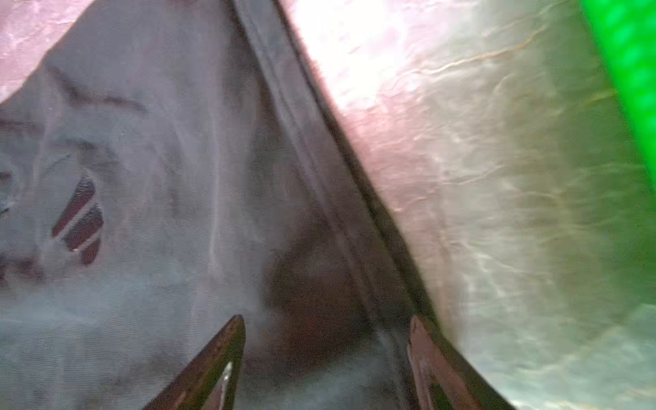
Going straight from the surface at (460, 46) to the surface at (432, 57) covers 0.012 m.
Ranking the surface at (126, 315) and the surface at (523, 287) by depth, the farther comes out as the surface at (126, 315).
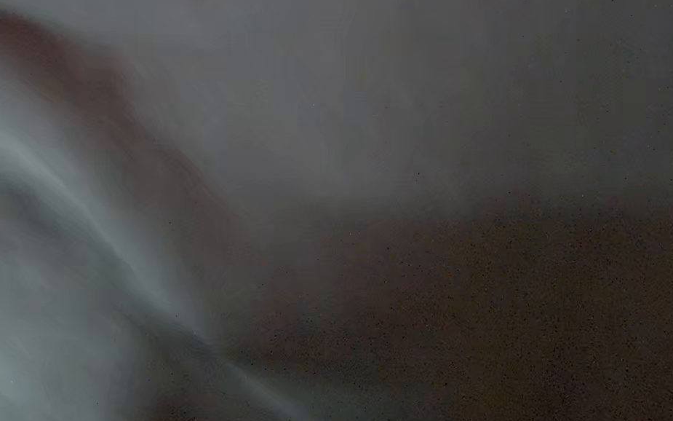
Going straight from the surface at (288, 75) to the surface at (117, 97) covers 0.041 m.
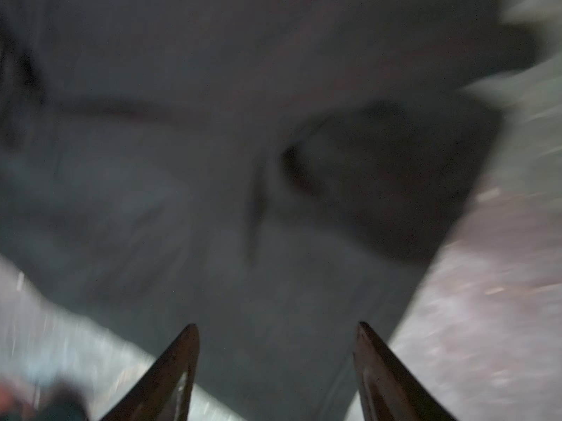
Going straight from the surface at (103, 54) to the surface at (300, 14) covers 0.188 m.
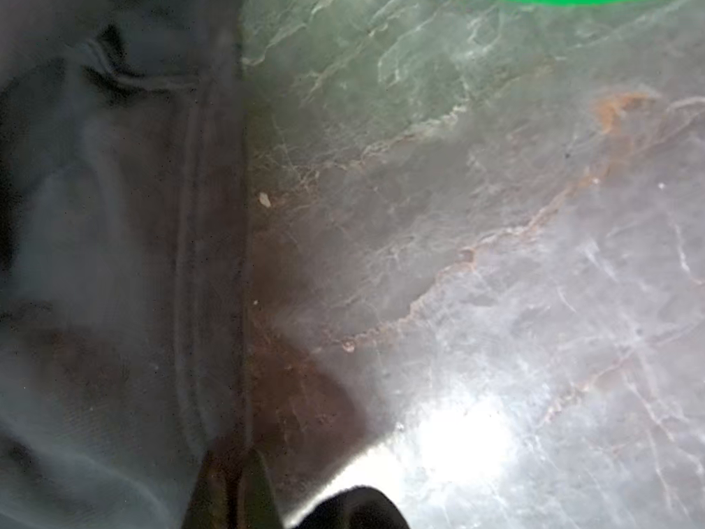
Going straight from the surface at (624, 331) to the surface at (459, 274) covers 0.057 m.
